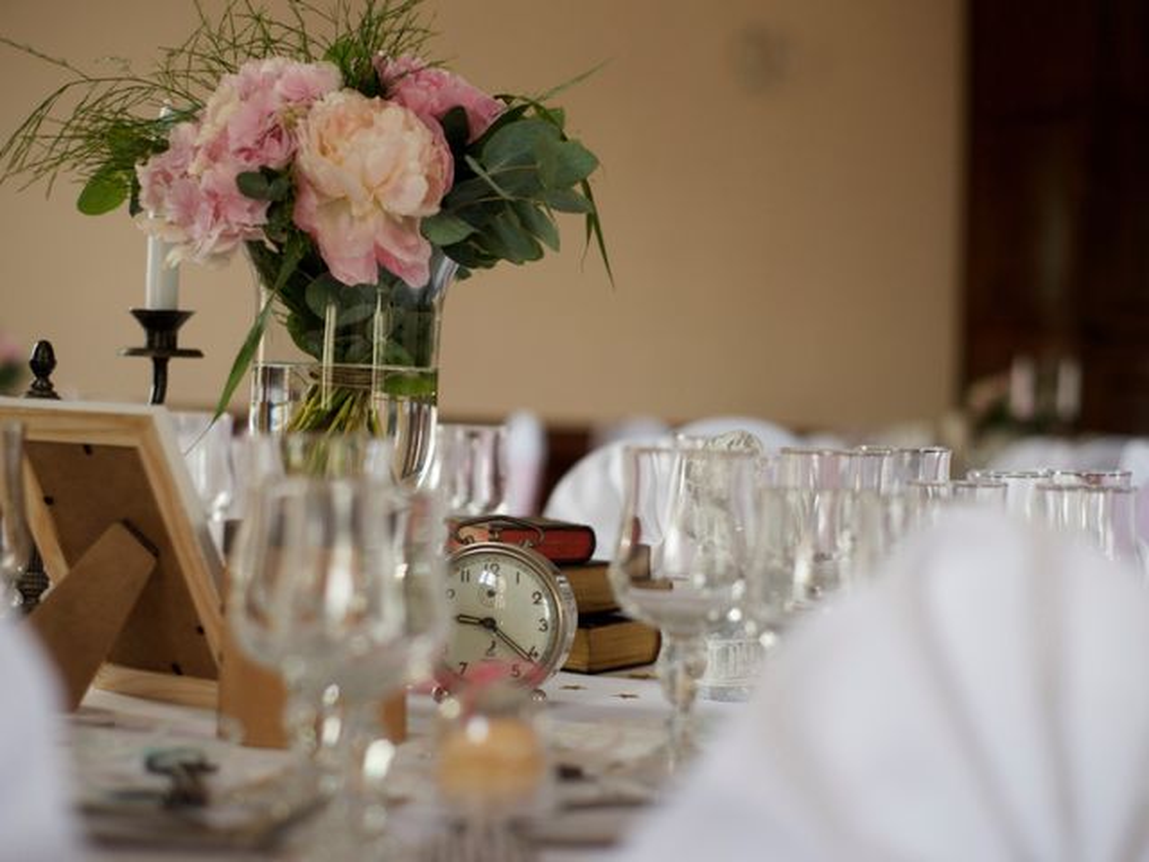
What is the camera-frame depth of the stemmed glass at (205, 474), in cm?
252.2
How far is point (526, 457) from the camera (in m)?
5.676
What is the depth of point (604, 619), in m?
2.024
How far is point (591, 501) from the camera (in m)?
2.952
